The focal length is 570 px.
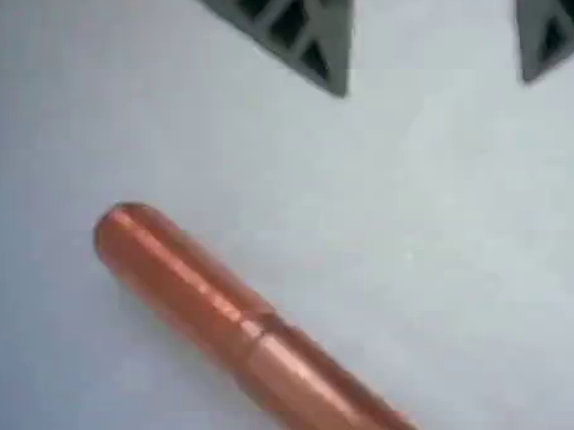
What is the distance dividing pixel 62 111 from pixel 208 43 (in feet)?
0.167

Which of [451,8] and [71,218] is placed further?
[71,218]

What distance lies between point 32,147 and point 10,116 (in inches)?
0.44

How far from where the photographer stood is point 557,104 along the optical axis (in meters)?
0.148

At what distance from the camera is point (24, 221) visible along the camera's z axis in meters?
0.197

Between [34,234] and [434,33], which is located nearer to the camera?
[434,33]

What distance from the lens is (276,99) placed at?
6.28 inches

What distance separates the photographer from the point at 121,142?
6.85 inches

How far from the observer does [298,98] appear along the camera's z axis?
15.8cm

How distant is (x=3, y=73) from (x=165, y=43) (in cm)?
5.1

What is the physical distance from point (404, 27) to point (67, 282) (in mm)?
145

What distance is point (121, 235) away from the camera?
175mm

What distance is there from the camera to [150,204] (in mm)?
185

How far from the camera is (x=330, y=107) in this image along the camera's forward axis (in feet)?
0.520

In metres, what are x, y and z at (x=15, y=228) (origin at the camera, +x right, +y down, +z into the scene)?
(-0.092, 0.004, 0.199)

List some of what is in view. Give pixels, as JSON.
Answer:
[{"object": "bolt", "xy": [262, 348]}]

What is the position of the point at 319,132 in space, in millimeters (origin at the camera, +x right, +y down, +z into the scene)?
(9, -24, 163)
